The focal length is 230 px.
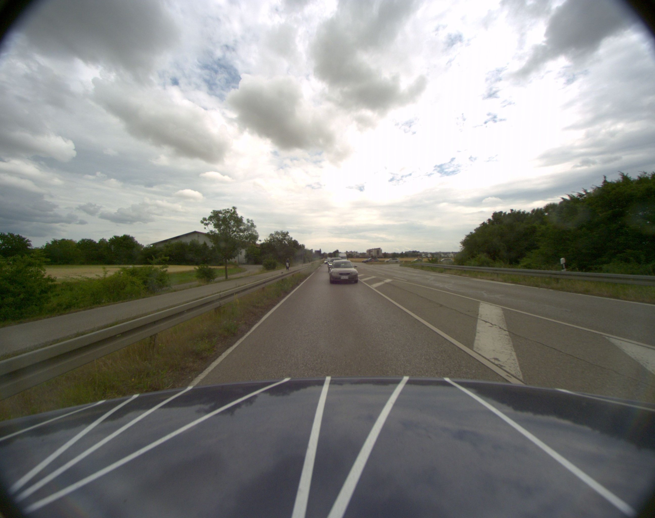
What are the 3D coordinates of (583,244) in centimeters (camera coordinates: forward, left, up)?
(1443, -1600, 107)

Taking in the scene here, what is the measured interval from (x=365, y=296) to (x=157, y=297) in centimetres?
1015

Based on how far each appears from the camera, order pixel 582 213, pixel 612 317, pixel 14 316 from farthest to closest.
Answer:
pixel 582 213, pixel 14 316, pixel 612 317

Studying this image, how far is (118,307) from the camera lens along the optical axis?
29.4 feet

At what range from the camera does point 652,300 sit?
6734 millimetres

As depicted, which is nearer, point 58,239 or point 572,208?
point 572,208

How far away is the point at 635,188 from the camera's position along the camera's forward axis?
13.7 m

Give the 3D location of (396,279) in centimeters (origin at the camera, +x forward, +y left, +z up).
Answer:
(1695, -497, -130)

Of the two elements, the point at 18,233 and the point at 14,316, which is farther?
the point at 18,233

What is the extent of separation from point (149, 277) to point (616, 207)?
28.2 metres

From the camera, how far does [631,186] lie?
1428cm

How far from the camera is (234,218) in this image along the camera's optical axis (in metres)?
20.2

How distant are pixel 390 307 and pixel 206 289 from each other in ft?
37.9

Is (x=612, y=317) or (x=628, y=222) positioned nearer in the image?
(x=612, y=317)

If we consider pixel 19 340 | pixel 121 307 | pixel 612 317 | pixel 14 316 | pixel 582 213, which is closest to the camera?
pixel 19 340

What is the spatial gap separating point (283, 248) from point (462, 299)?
159 feet

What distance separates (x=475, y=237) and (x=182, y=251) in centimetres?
6041

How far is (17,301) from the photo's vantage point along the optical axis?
681cm

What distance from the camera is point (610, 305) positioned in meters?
7.03

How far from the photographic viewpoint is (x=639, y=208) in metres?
13.6

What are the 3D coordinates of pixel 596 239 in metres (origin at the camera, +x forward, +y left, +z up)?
(14.05, -16.38, 1.34)

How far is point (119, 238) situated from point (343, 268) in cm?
6505

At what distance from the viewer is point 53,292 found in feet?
27.0
